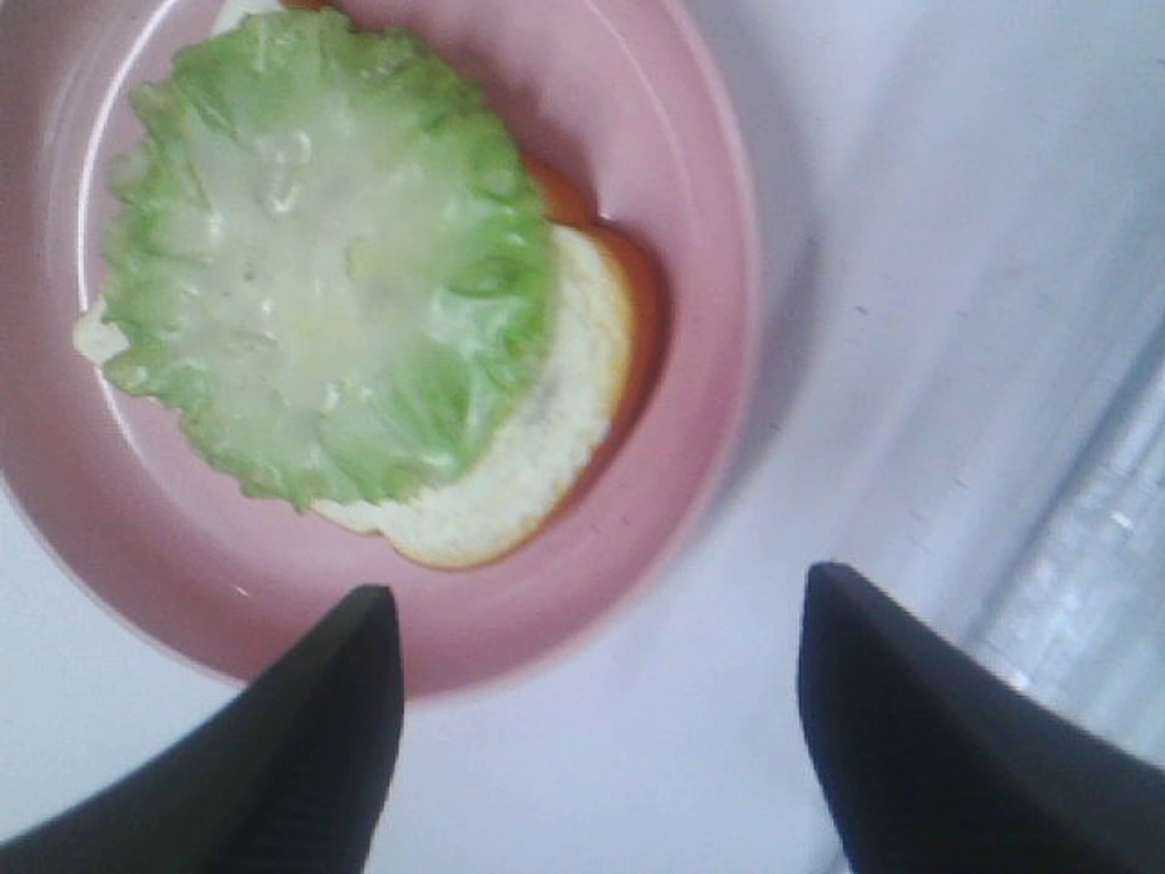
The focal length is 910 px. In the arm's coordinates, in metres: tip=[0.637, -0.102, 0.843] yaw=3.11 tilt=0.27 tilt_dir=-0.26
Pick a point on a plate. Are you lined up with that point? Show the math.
Plate: at (608, 86)
Where the gripper would land: (682, 419)
Error right in the picture: about -0.020 m
Error up in the picture: about 0.072 m
Picture right, in the arm's axes = (cos(yaw), sin(yaw)) = (cos(3.11), sin(3.11)) = (-1.000, 0.032)
Picture up, in the arm's axes = (-sin(yaw), cos(yaw)) = (-0.032, -1.000)
Move = error right * picture right + error up * picture up = -0.020 * (-1.000, 0.032) + 0.072 * (-0.032, -1.000) = (0.018, -0.073) m
New position = tip + move = (0.637, -0.102) + (0.018, -0.073) = (0.655, -0.175) m
Length of the move = sqrt(0.018^2 + (-0.073)^2) = 0.075 m
Lined up (within 0.02 m)? 0.075 >= 0.02, so no
